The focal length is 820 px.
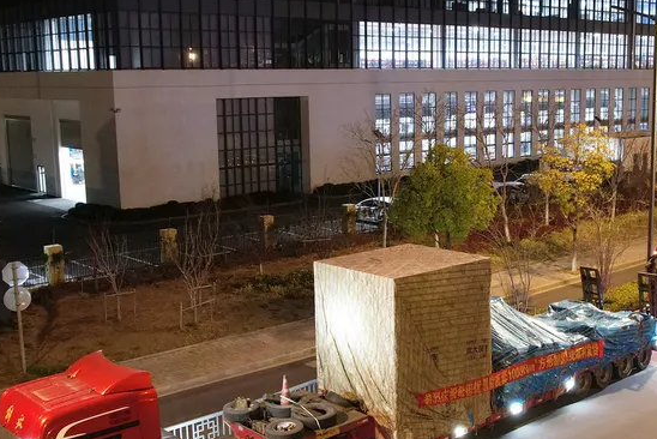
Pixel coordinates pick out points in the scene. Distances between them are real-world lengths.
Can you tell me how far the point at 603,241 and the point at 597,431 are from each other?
13.3m

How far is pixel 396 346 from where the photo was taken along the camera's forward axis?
14.1 metres

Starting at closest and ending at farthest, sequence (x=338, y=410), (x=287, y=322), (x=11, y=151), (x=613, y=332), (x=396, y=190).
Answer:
(x=338, y=410) → (x=613, y=332) → (x=287, y=322) → (x=396, y=190) → (x=11, y=151)

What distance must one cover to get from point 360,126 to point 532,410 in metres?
37.5

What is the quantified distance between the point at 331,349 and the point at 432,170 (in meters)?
12.4

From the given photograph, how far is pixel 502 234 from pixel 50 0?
102 ft

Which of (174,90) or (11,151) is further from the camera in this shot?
(11,151)

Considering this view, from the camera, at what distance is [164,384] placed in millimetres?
19863

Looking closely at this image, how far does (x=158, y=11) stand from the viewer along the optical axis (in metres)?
46.1

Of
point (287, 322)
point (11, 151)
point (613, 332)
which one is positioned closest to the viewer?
point (613, 332)

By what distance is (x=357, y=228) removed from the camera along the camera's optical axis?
38.4m

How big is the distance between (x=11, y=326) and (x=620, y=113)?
61441 millimetres

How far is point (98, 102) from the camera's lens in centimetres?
4481

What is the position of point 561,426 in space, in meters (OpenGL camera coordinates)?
(4.88, -4.32, -16.87)

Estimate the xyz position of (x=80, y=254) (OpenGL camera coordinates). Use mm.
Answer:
(-10296, -1487, -34562)

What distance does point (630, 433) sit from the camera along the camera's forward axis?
53.7 feet

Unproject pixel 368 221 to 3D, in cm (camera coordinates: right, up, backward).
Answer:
(191, -9, -3866)

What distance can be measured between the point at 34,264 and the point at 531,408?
19644 millimetres

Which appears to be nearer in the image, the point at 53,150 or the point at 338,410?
the point at 338,410

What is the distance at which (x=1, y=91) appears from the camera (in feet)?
180

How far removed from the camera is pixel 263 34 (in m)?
50.5

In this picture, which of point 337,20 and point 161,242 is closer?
point 161,242

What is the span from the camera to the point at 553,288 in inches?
1149
